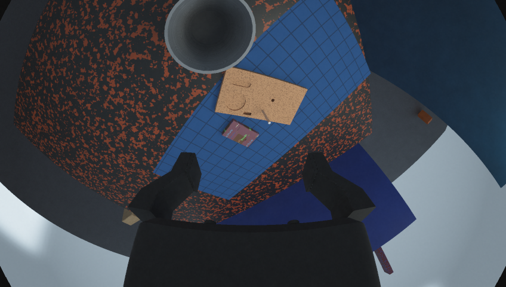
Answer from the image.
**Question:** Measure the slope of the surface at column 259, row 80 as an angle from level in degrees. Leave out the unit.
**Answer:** 0

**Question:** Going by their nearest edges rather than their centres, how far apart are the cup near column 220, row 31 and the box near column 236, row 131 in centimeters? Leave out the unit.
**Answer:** 14

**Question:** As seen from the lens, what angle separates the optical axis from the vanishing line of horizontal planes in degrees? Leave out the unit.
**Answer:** 47

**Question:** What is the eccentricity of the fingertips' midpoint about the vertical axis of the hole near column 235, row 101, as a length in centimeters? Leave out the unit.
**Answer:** 6

